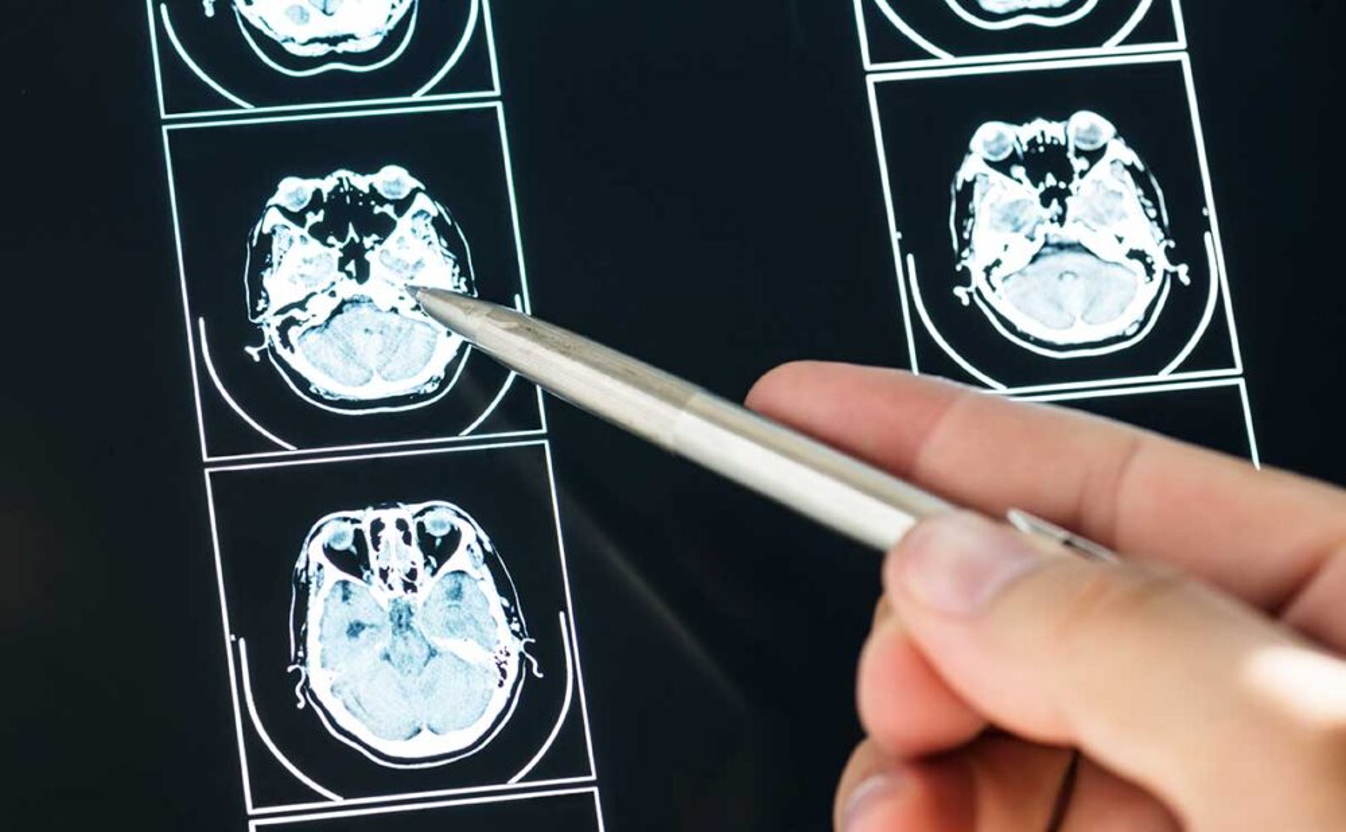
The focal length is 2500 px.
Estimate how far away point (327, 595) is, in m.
0.390
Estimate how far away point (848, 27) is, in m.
0.421
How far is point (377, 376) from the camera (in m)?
0.400
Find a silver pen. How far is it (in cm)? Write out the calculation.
Pixel: (708, 428)
Edges: (417, 299), (1107, 558)
Apparent size = √((1107 - 417)² + (558 - 299)²) = 737 px
Real size ≈ 10.5 cm
Distance = focal length · real size / apparent size = 2500 · 10.5 / 737 = 35.6 cm
